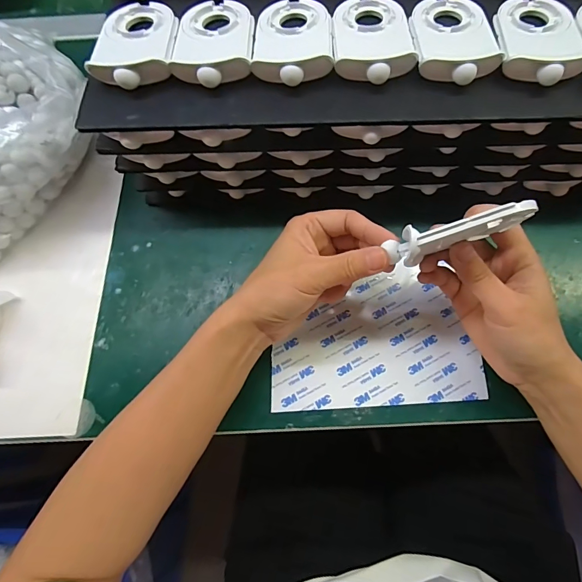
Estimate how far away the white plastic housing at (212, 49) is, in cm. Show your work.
Edge pixels: (212, 0), (212, 88)
Physical size ~ 6.6 cm
Size in the image = 88 - 0 = 88 px
Focal length ~ 380 px
Distance from the camera = focal length * physical size / size in the image = 380 * 6.6 / 88 = 28.5 cm
